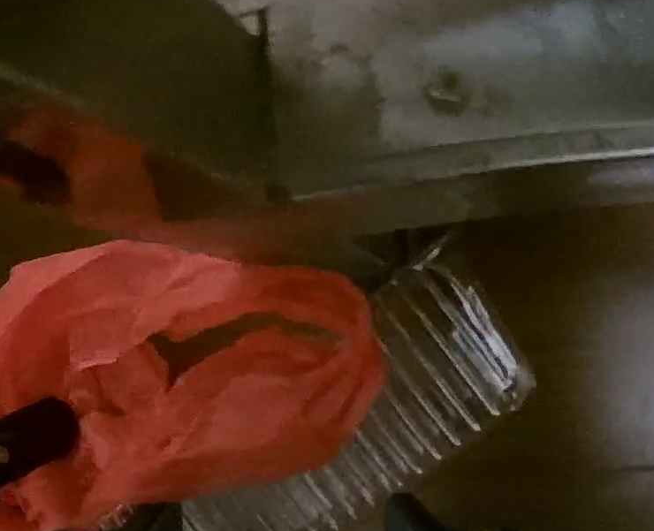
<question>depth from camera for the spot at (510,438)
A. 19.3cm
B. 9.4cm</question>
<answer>A</answer>
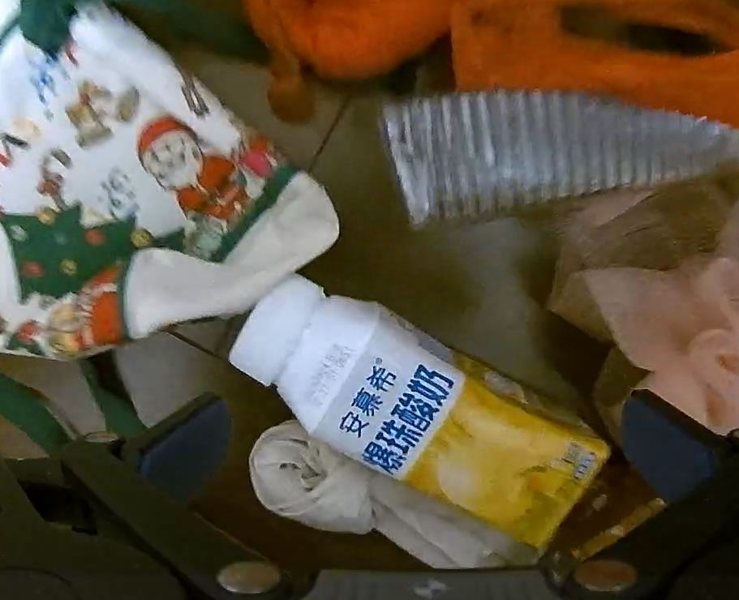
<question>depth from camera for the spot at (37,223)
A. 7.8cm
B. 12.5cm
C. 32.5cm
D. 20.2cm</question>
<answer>D</answer>
